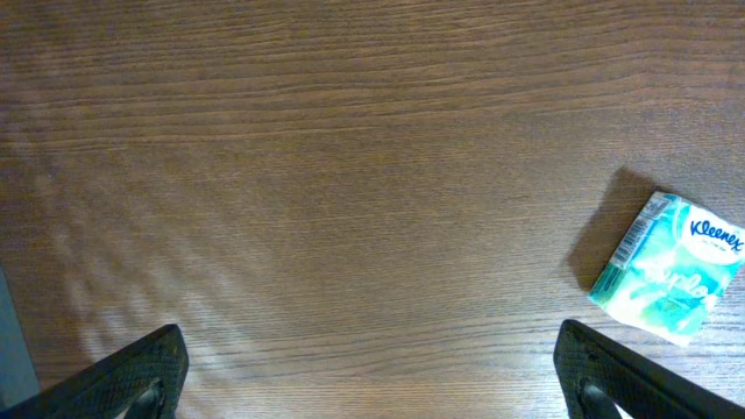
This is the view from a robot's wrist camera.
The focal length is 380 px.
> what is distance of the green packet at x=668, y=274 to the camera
~20.6 cm
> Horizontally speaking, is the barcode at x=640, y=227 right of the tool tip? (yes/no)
Yes
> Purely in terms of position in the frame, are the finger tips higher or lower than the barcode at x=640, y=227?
Lower
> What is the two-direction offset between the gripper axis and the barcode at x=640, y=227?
Right: 15.4 cm, down: 3.1 cm
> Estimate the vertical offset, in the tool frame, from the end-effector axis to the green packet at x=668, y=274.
Down: 5.0 cm
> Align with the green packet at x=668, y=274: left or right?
Right
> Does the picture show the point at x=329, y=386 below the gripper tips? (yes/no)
Yes
